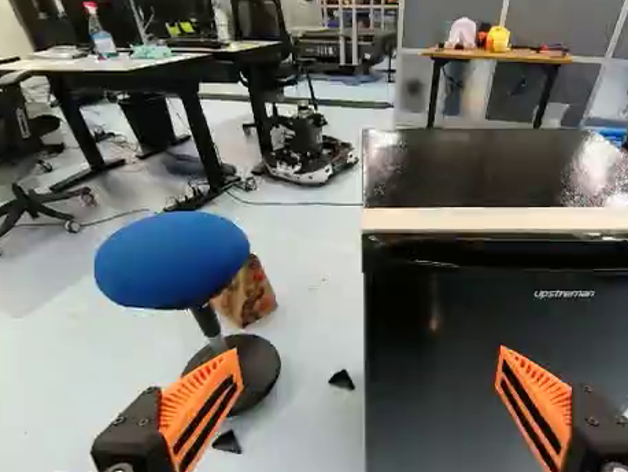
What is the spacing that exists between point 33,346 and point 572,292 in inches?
68.37

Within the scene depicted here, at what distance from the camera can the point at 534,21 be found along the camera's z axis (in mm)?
2313

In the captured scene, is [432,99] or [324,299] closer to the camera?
[324,299]

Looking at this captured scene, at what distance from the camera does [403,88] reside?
3.253 m

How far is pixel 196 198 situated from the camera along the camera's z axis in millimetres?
2204

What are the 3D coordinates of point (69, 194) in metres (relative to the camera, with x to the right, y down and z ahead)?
(-1.540, -0.244, 2.404)

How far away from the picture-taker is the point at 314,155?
2.399 metres

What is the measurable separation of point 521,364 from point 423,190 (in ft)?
1.055

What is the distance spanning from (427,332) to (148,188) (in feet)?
8.427

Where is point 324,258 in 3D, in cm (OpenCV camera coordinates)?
(5.7, 11.6, 164.0)

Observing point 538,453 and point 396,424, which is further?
point 396,424

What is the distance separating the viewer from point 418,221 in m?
0.363

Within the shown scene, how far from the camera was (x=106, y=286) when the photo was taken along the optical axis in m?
0.657

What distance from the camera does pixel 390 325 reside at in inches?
15.21

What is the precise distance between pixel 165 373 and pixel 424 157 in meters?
1.117

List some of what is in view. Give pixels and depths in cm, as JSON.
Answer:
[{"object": "light strip", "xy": [545, 218], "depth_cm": 34.6}, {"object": "fridge", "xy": [442, 383], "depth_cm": 43.7}, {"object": "stool", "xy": [170, 261], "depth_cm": 69.4}, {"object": "small patterned box", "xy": [246, 295], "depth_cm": 123.5}]

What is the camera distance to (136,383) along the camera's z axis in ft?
3.754
